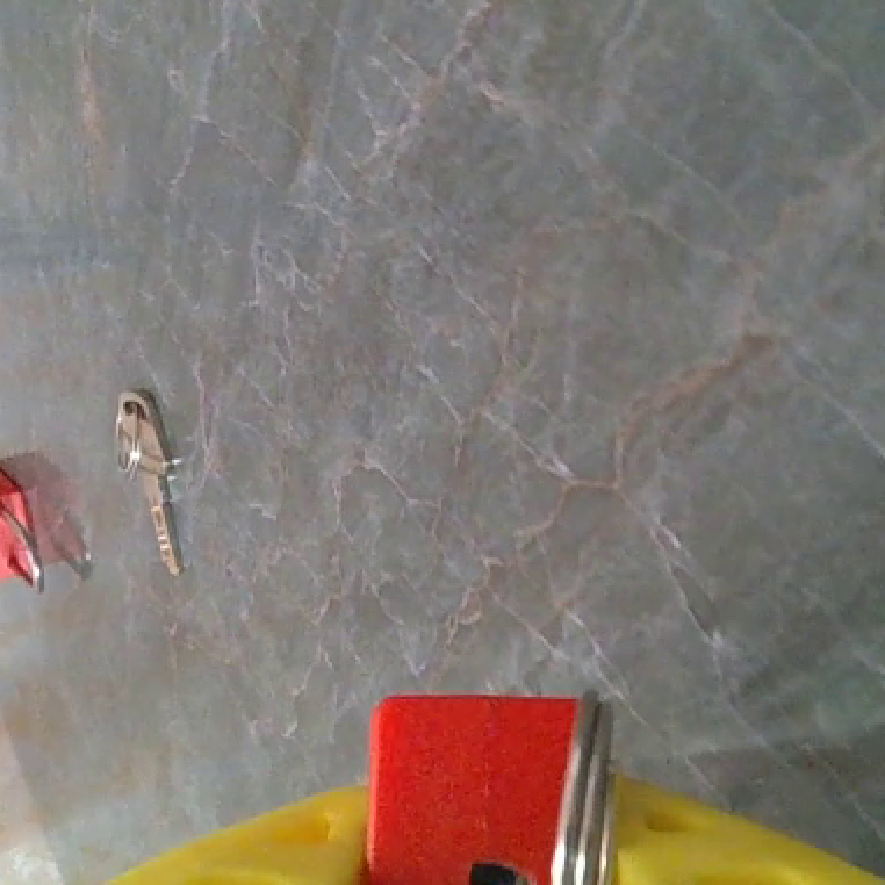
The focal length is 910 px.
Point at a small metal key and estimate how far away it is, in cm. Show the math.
Location: (142, 458)
Opposite edges: (121, 393), (180, 555)
Size in the image = √((180 - 121)² + (555 - 393)²) = 172 px
Real size ≈ 4.7 cm
Distance = focal length · real size / size in the image = 910 · 4.7 / 172 = 24.9 cm
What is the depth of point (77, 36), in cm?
21.2
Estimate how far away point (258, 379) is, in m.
0.19
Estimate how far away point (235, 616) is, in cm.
23.3
